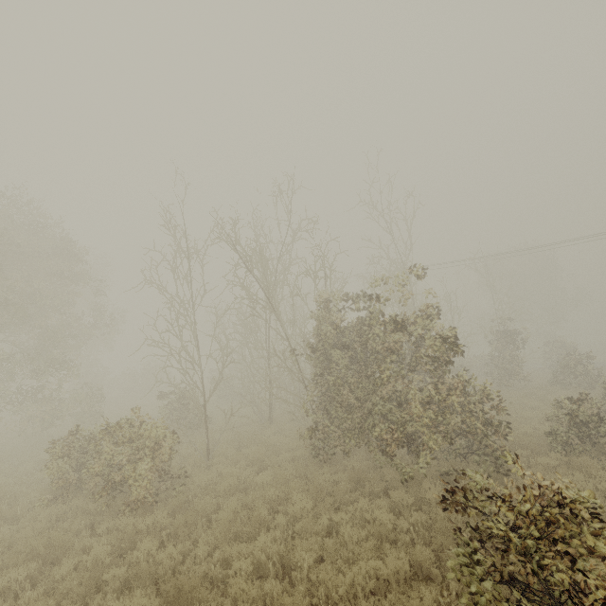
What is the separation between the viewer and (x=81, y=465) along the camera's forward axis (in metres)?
9.89

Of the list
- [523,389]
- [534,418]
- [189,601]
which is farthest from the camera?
[523,389]

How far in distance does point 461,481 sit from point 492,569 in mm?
5995

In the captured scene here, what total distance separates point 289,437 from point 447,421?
311 inches

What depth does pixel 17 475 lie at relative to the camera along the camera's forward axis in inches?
477

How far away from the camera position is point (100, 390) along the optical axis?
19.3 metres

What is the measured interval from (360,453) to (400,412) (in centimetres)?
321

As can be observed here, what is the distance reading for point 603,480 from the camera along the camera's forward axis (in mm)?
7922

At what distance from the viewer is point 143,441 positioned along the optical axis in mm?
9234

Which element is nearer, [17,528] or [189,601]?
[189,601]

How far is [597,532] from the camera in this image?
144 inches

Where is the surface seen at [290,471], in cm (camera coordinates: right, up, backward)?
(-46, -598, -1079)

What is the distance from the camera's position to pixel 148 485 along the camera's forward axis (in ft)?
27.5

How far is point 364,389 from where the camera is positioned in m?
10.0

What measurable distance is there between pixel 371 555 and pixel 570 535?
3490mm

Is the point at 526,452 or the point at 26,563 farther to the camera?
the point at 526,452

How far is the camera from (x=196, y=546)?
729cm

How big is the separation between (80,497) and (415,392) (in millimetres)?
10107

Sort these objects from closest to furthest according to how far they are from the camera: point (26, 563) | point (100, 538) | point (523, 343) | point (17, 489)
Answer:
1. point (26, 563)
2. point (100, 538)
3. point (17, 489)
4. point (523, 343)

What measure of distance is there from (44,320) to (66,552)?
14.1 metres

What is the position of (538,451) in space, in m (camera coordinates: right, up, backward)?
(8.27, -5.21, -10.65)

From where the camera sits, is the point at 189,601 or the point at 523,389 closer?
the point at 189,601

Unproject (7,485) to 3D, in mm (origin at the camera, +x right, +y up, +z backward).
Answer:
(-9956, -6133, -10195)
